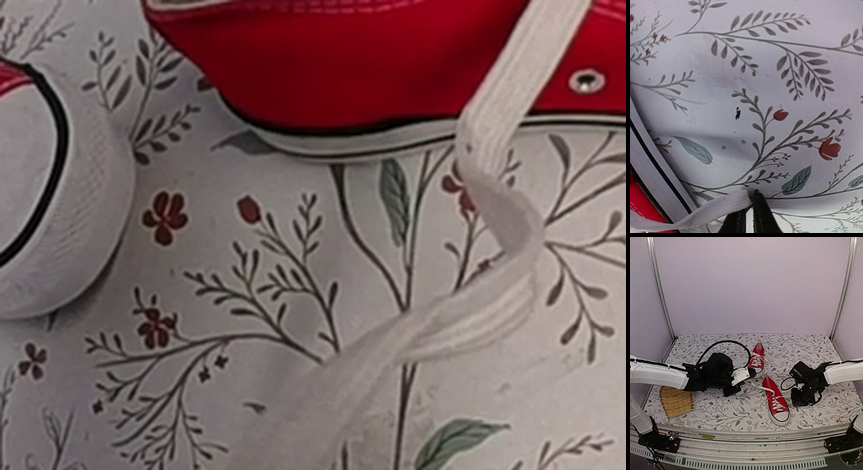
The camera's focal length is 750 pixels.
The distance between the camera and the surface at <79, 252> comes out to 20 centimetres.
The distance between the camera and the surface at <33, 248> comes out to 20 centimetres.
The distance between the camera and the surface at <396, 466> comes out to 19 centimetres.
